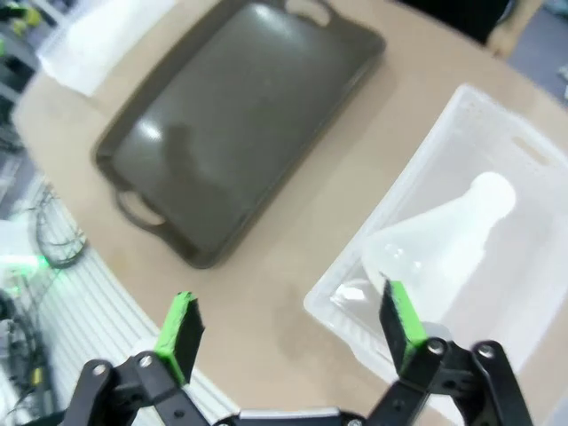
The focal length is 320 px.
Q: Tell me: the point at 447,115 or the point at 419,187, which is nearer the camera? Use a full sentence.
A: Checking the point at 447,115 against the point at 419,187, the one with less depth is the point at 447,115.
Q: Can you tell me which is farther away, the point at 537,150 or the point at 285,149? Use a full sentence.
A: Of the point at 537,150 and the point at 285,149, the more distant from the viewpoint is the point at 285,149.
Q: How far into the scene is the point at 532,224, counting from the camera, in cm? Use a full sentence.
A: The distance between the lens and the point at 532,224 is 31.1 cm.
Q: Please report the distance between the lens and the point at 517,11. Use cm. Use a full sentence.
A: The z-distance from the camera to the point at 517,11 is 37.7 cm.
Q: Are the camera and the point at 293,208 more than 18 cm apart? True or false?
A: true
